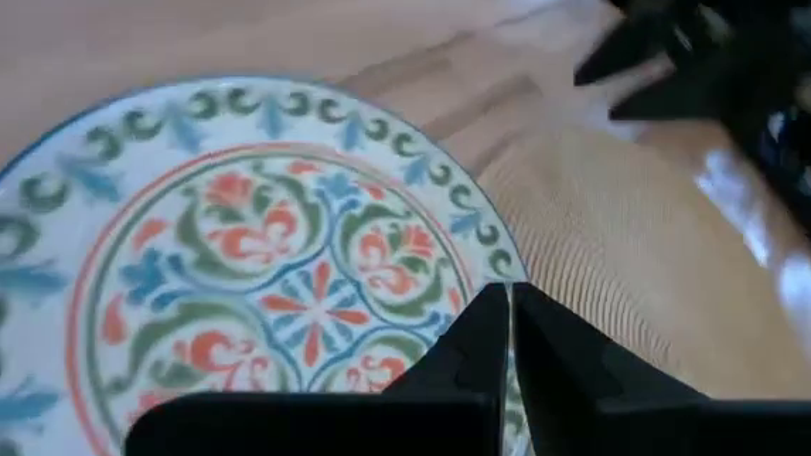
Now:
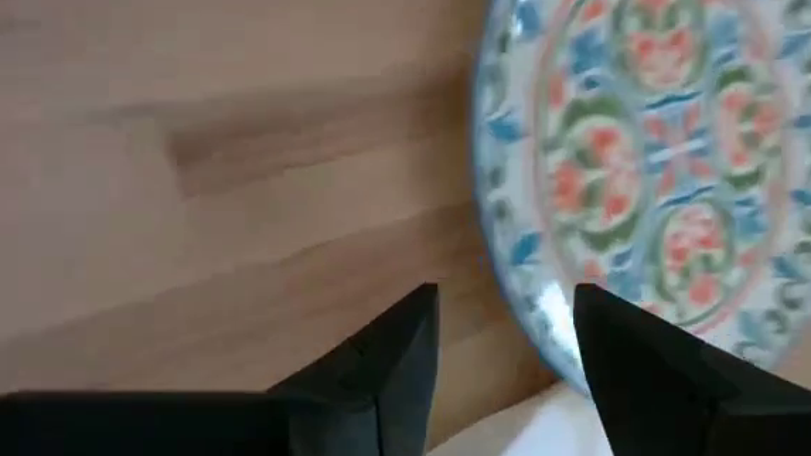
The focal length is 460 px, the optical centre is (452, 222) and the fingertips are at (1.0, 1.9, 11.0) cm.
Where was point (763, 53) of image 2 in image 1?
[388, 186]
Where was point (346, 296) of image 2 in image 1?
out of view
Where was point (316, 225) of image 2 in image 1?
out of view
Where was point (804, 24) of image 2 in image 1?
[413, 153]
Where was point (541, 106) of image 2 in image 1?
[81, 358]
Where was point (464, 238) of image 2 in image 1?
out of view
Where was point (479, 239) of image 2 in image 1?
out of view
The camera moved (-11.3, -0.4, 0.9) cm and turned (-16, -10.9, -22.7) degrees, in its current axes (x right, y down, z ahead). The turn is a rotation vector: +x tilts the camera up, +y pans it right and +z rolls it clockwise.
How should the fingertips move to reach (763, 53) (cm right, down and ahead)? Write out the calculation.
Match in image 1: (388, 186)
Lens distortion: small
With the camera's turn undone = (388, 186) rotated by (16, 10.9, 22.7) degrees = (519, 48)
Parallax in x = 519 − 763 = -244 px
Pixels from centre = 519 − 452 = 67 px
Depth = (focal length × move right − pixels from centre × move ahead) ÷ parallax = (460 × (-11.3) − 67 × 0.9) ÷ (-244) = (-5198 − 60.3) ÷ (-244) = -5258.3 ÷ (-244) = 21.6 cm
Right of the camera ≈ 14.8 cm
Down from the camera ≈ -8.0 cm
From the fingertips = (right, down, depth) − fingertips = (14.8, -8.0, 21.6) − (1.0, 1.9, 11.0) = (13.8, -9.9, 10.6) cm
If I closed now, would that point be between the fingertips? no
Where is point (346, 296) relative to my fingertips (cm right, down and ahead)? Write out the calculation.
Match in image 1: out of view, so can't triangulate
Estimated depth ≈ 13.1 cm
Right of the camera = (x − centre x) × depth ÷ focal length = (346 − 452) × 13.1 ÷ 460 = -3.0 cm
Down from the camera = (y − centre y) × depth ÷ focal length = (296 − 222) × 13.1 ÷ 460 = 2.1 cm
From the fingertips = (right, down, depth) − fingertips = (-3.0, 2.1, 13.1) − (1.0, 1.9, 11.0) = (-4.0, 0.2, 2.1) cm
If I closed now, would that point be between the fingertips? no
